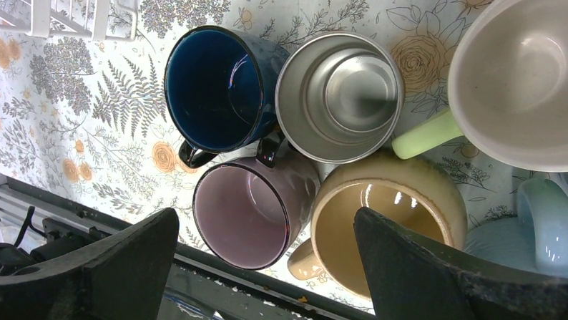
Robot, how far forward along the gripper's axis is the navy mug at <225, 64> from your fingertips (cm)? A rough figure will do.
17 centimetres more.
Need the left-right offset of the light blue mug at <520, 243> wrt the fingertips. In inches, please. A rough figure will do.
6 inches to the right to line up with the light blue mug at <520, 243>.
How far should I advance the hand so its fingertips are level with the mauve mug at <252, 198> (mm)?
101 millimetres.
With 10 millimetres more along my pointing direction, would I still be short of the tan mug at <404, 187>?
yes
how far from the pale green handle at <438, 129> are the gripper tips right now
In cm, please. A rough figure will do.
Around 10 centimetres to the pale green handle at <438, 129>.
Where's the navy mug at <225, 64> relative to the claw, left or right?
For the navy mug at <225, 64>, it's left.
